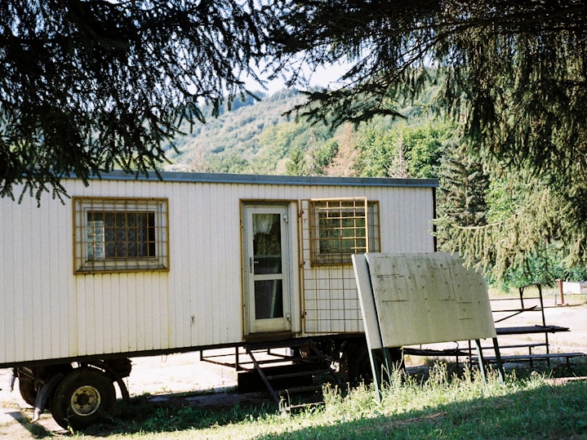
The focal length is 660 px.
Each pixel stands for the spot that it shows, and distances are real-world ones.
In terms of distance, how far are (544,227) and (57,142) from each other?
511cm

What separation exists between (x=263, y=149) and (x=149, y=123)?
3081 centimetres

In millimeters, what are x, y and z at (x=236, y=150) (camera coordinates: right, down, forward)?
(-3478, -4208, 39842)

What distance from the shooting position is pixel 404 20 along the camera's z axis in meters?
4.17

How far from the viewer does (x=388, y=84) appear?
466 cm

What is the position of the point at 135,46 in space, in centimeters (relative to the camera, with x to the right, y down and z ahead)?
(-85, -93, 350)

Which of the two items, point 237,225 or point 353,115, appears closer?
point 353,115

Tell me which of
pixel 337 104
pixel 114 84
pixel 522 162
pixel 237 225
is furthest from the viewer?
pixel 237 225

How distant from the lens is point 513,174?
731 cm

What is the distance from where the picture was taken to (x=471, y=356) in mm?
8528

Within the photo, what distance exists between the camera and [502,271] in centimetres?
733

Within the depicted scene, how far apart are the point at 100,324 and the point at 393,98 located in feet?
12.8

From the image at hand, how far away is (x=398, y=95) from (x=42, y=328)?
4143 mm

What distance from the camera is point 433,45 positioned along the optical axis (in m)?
4.52

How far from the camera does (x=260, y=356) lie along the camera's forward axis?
38.5 feet

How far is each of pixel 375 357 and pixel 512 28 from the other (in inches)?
206

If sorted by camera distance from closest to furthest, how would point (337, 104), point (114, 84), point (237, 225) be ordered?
1. point (114, 84)
2. point (337, 104)
3. point (237, 225)

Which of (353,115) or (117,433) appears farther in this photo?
(117,433)

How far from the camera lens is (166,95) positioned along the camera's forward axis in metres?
3.74

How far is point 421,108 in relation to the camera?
19.3 feet

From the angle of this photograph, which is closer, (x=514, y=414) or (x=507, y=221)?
(x=514, y=414)

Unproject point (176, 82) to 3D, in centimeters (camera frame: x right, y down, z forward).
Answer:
(-66, -78, 371)

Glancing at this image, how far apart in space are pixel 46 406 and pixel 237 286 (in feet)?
7.92
